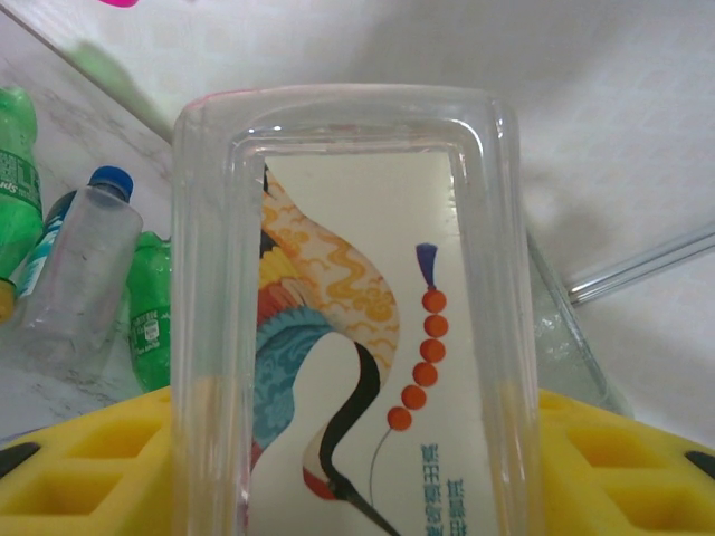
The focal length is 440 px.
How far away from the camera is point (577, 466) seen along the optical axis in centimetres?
6.1

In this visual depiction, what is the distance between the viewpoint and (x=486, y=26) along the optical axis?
1.403ft

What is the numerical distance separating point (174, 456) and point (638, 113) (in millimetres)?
628

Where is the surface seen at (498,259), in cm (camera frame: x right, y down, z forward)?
(2.3, -0.1, 7.0)

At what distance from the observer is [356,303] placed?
0.226 ft

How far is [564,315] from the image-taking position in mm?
385

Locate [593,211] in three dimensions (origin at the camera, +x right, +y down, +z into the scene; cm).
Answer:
(36.0, -8.3, 65.8)

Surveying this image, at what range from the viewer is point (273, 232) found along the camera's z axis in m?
0.071

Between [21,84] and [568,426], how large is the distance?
1.486 ft

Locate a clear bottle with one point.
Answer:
(84, 264)

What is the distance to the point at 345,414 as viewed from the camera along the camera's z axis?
65mm

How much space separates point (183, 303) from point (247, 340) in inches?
0.45

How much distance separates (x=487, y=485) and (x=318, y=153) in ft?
0.190

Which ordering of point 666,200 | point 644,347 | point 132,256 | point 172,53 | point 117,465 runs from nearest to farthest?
point 117,465
point 132,256
point 172,53
point 666,200
point 644,347

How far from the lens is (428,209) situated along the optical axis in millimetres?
72

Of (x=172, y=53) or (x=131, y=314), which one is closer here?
(x=131, y=314)

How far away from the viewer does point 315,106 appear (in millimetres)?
73

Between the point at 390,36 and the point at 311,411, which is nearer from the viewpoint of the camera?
the point at 311,411
